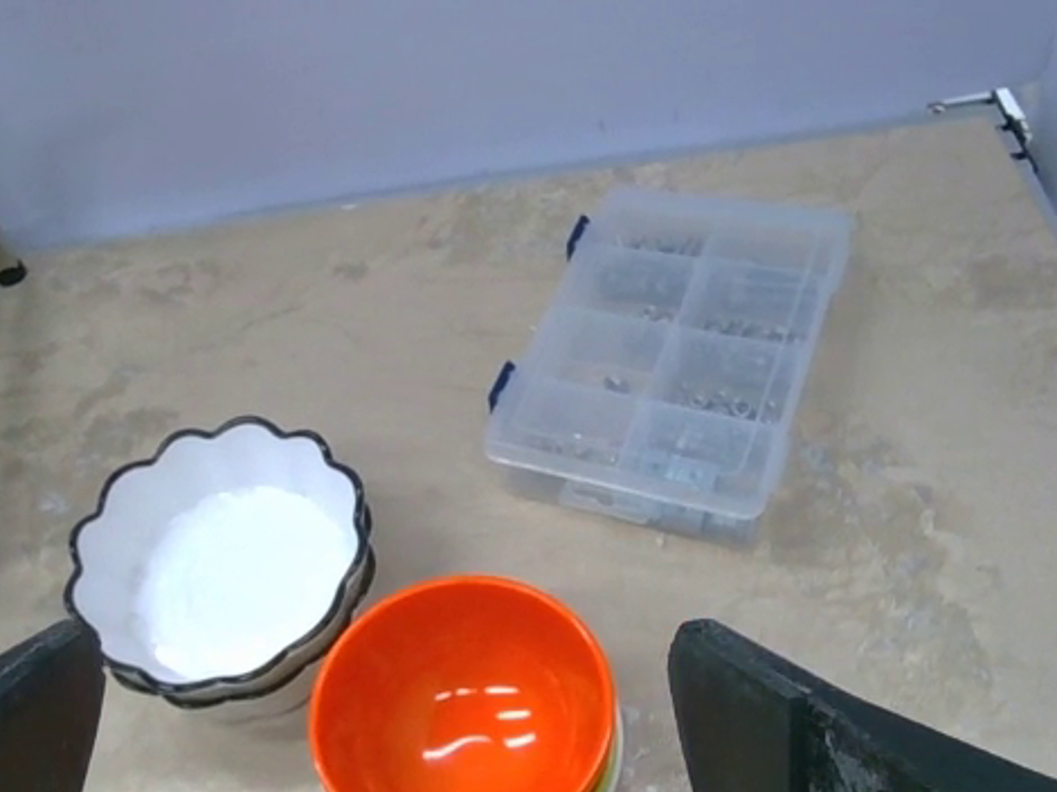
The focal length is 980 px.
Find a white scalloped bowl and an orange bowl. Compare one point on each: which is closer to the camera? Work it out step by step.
White scalloped bowl: at (248, 455), depth ~ 48.2 cm
Orange bowl: at (459, 691), depth ~ 39.0 cm
Comparison: 39.0 < 48.2
Closer: orange bowl
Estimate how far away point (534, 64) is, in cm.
62.3
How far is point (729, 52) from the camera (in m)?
0.611
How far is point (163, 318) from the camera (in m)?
0.640
